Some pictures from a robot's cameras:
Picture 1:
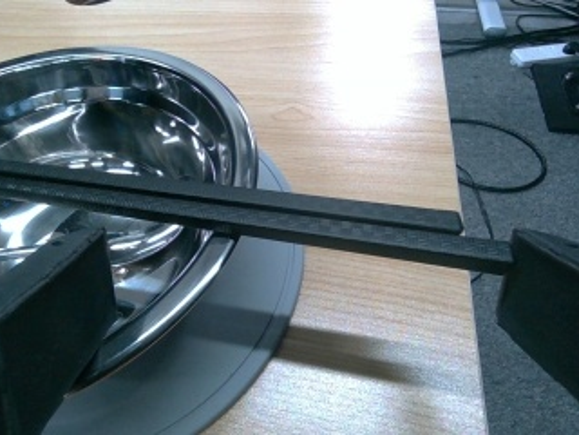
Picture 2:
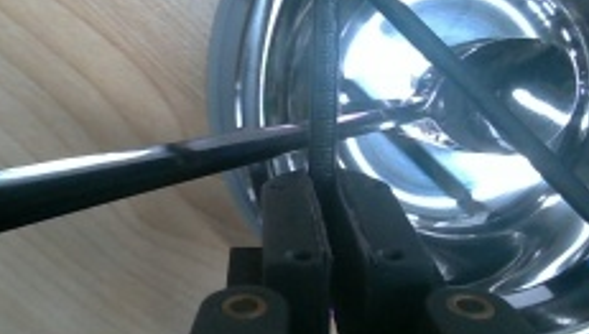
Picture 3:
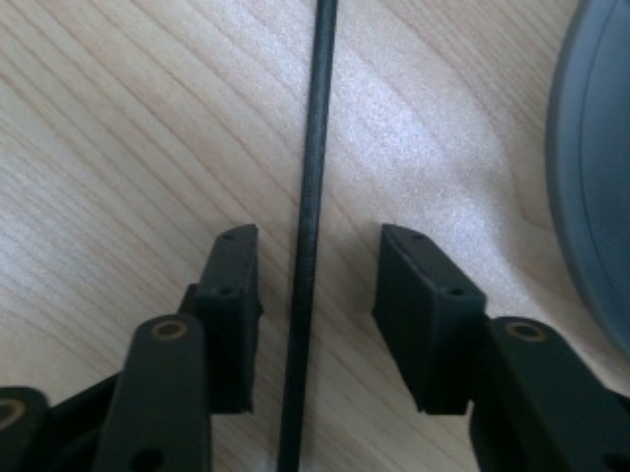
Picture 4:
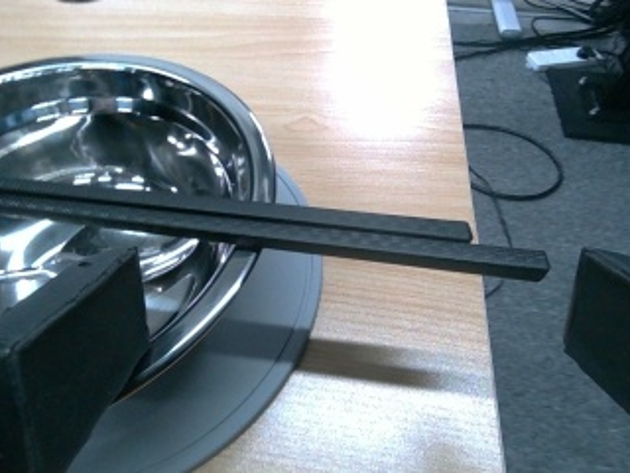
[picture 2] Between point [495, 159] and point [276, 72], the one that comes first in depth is point [276, 72].
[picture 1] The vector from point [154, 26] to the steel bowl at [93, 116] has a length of 14 centimetres.
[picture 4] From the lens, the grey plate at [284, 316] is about 15 centimetres away.
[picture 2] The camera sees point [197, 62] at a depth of 17 centimetres.
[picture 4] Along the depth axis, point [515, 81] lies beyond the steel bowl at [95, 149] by 112 centimetres.
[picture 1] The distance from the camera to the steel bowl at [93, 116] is 16 centimetres.
